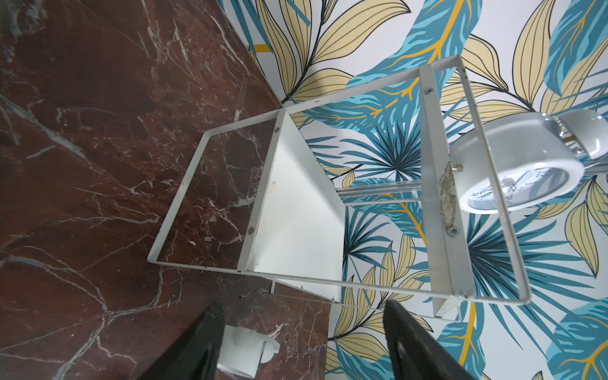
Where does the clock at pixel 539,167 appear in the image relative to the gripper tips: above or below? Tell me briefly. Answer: In the image, the clock at pixel 539,167 is above the gripper tips.
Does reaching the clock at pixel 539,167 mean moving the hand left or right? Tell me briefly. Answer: For alignment with the clock at pixel 539,167, the direction of travel is right.
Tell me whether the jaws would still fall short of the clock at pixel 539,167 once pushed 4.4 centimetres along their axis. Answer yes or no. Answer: yes
